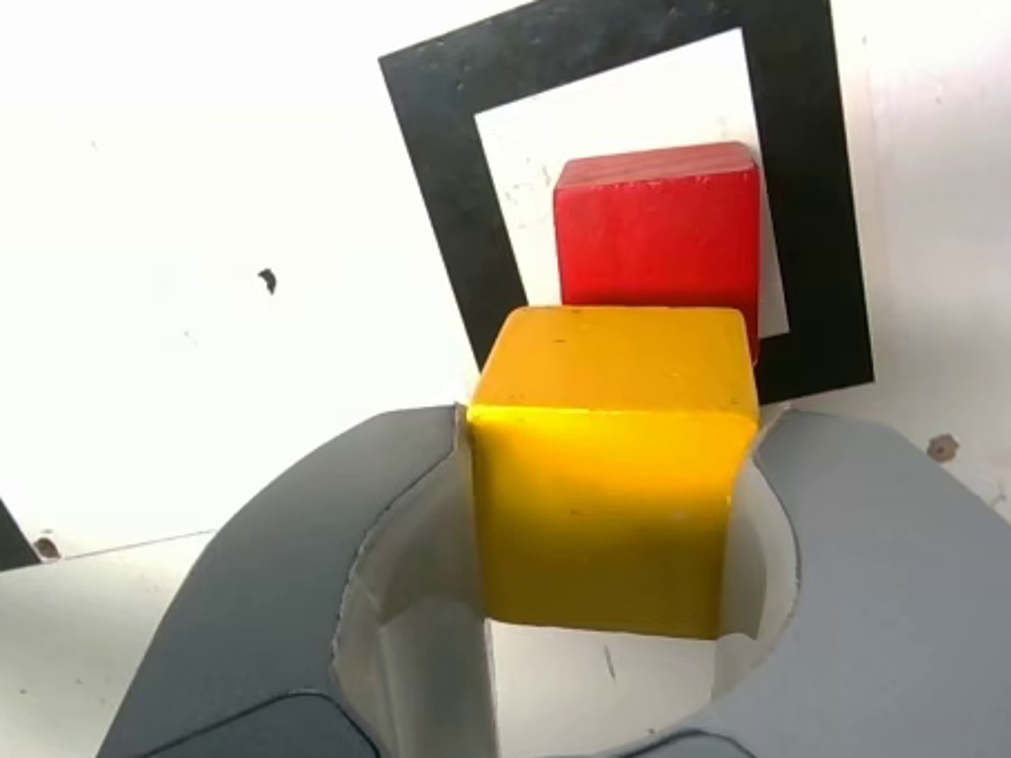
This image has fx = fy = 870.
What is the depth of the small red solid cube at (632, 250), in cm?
17.0
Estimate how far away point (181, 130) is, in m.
0.217
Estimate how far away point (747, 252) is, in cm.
16.7
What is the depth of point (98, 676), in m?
0.319
